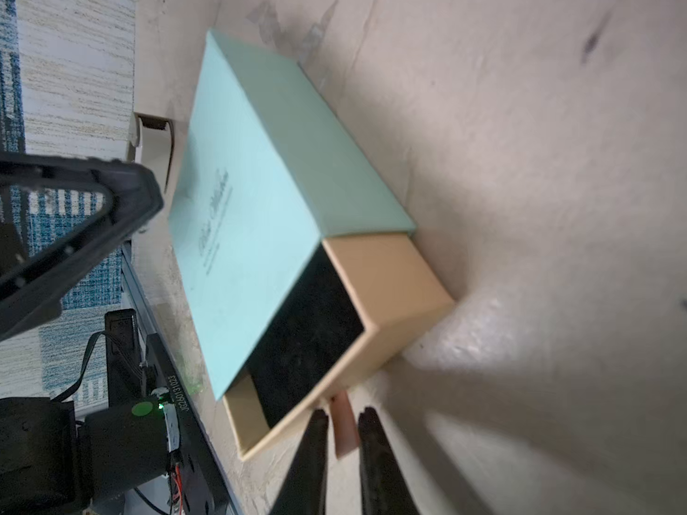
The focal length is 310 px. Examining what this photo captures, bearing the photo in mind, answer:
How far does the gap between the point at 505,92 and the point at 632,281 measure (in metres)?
0.045

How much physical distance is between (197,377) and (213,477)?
66 millimetres

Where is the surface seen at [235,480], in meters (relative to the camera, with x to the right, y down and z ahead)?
(-0.069, 0.133, 0.204)

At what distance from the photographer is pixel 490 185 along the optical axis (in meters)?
0.076

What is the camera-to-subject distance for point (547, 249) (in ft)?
0.224

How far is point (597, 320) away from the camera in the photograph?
63 millimetres

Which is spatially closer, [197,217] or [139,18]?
[197,217]

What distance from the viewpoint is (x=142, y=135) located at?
24.6 cm

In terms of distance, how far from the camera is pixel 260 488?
178 millimetres

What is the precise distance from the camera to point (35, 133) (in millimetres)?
383

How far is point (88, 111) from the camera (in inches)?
16.01

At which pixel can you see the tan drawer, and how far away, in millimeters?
[389,287], 74 millimeters

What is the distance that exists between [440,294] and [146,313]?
40.8 centimetres

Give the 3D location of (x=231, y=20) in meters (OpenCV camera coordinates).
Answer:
(-0.063, -0.124, 0.173)

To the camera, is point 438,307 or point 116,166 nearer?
point 438,307

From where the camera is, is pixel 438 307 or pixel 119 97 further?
pixel 119 97

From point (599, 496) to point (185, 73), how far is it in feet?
0.973

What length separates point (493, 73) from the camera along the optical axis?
74mm
